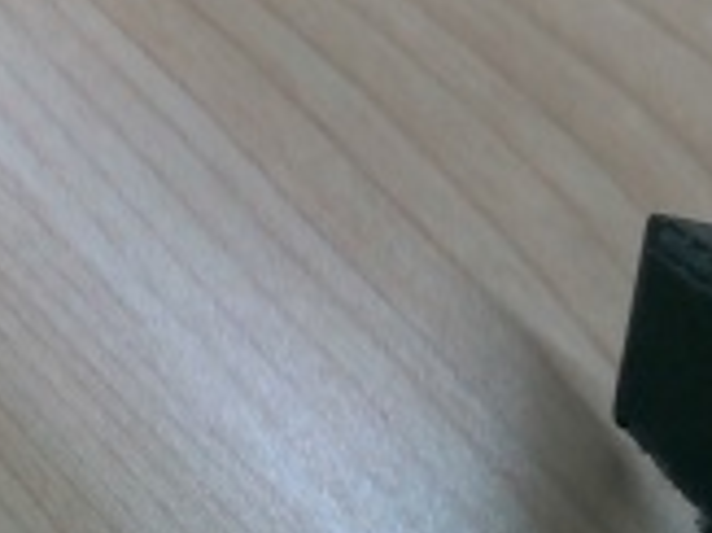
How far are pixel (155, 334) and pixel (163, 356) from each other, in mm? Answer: The distance is about 3 mm.
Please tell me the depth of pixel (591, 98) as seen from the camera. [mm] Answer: Roughly 137 mm from the viewpoint.
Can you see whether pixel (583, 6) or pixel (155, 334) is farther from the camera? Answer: My answer is pixel (583, 6).
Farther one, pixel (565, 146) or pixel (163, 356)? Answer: Pixel (565, 146) is farther.
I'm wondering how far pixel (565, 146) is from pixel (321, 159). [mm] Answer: I get 33 mm.
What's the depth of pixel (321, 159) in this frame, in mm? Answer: About 124 mm.
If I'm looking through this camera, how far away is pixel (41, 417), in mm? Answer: Close to 101 mm.
